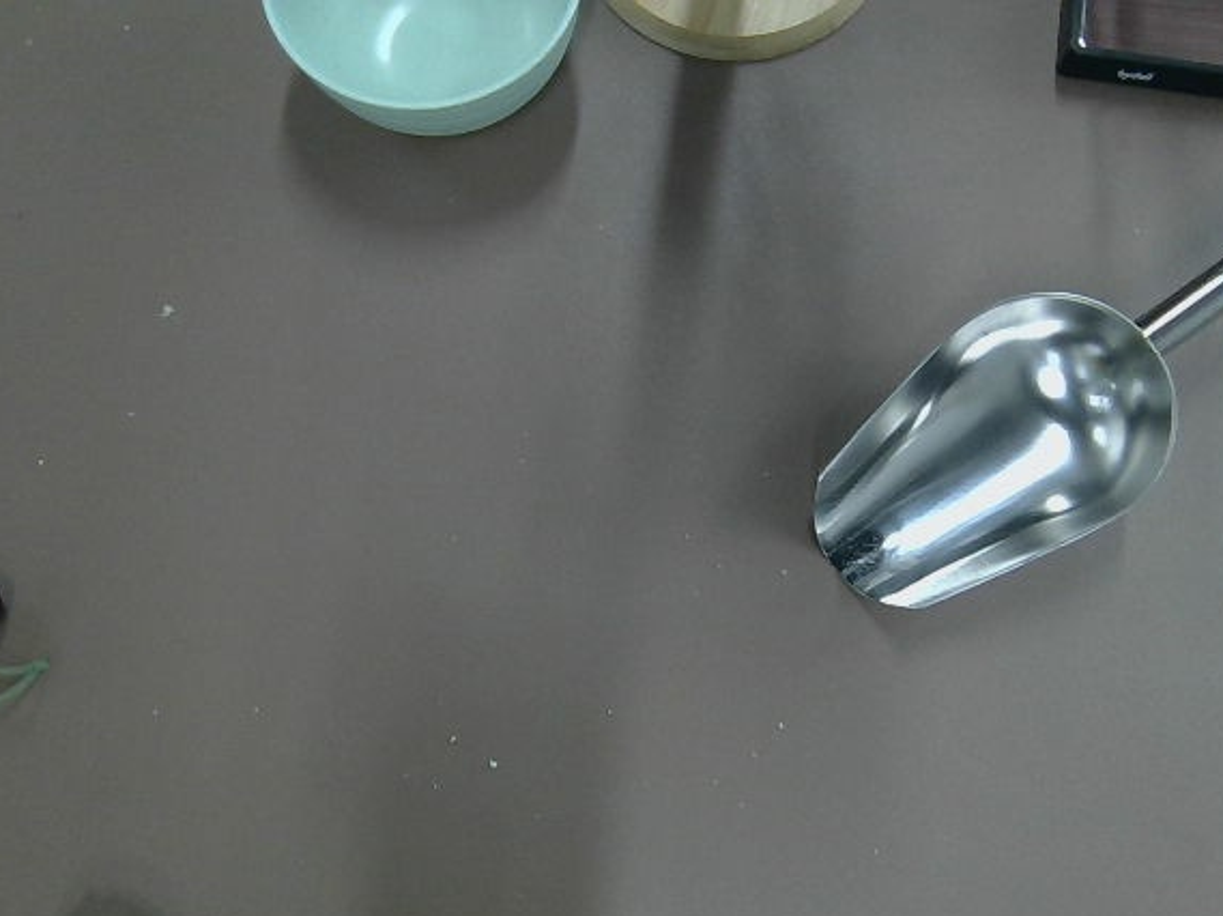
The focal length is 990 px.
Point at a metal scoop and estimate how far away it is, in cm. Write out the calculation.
Pixel: (1028, 431)
Edge pixels: (1034, 294), (1143, 490)
Apparent span = √((1143 − 1034)² + (490 − 294)²) = 224 px
Actual span ≈ 8.8 cm
Distance = focal length × actual span ÷ apparent span = 990 × 8.8 ÷ 224 = 38.9 cm
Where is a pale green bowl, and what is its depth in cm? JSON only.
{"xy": [418, 65], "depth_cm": 46.0}
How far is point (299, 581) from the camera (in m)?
0.419
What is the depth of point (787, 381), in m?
0.434
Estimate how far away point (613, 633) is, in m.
0.414
